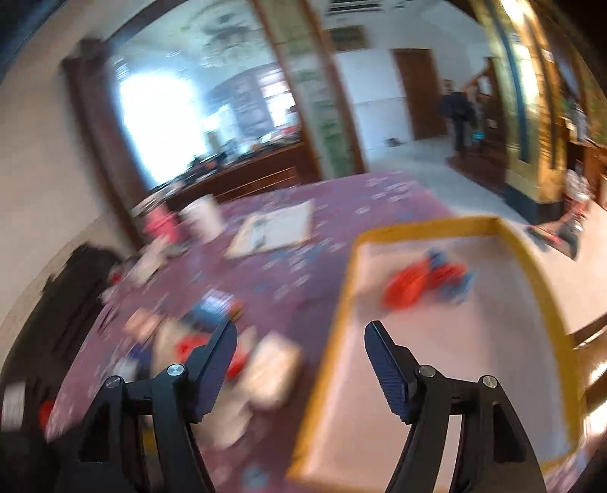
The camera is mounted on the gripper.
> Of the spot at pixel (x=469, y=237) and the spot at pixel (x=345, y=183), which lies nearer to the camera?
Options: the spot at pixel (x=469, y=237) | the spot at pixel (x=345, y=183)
the spot at pixel (x=469, y=237)
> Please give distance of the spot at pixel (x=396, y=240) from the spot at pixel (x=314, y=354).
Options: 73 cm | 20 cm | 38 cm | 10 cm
20 cm
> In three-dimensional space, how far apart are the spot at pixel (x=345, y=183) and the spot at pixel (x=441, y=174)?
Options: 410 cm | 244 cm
244 cm
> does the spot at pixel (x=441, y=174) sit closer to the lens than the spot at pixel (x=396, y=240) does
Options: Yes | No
No
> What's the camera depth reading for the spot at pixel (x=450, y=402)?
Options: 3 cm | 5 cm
5 cm
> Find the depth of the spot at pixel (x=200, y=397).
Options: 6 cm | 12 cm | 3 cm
6 cm
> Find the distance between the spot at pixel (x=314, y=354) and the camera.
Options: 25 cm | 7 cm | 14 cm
25 cm
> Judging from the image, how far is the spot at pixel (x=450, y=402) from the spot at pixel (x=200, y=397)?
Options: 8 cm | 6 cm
8 cm
